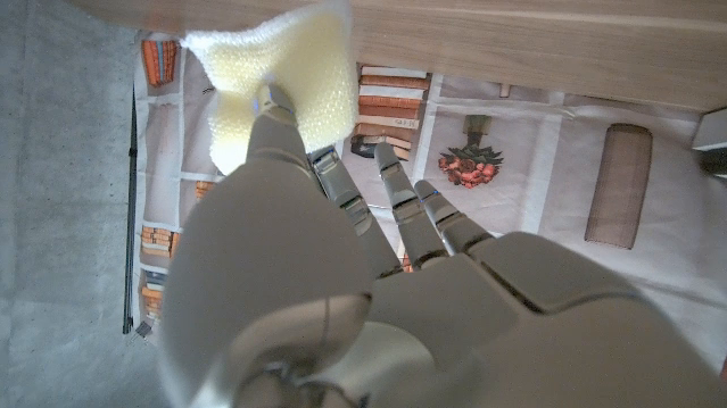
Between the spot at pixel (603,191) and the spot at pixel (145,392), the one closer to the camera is the spot at pixel (603,191).
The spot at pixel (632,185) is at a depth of 35.6 centimetres.
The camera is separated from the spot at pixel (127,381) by 101.4 centimetres.
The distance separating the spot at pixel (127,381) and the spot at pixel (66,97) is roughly 102.5 centimetres.
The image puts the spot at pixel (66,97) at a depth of 67.5 centimetres.
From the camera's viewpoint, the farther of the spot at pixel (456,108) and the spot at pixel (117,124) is the spot at pixel (117,124).
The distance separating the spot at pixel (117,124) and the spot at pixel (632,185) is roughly 123.8 centimetres.
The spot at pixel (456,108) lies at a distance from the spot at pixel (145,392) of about 162.1 centimetres.
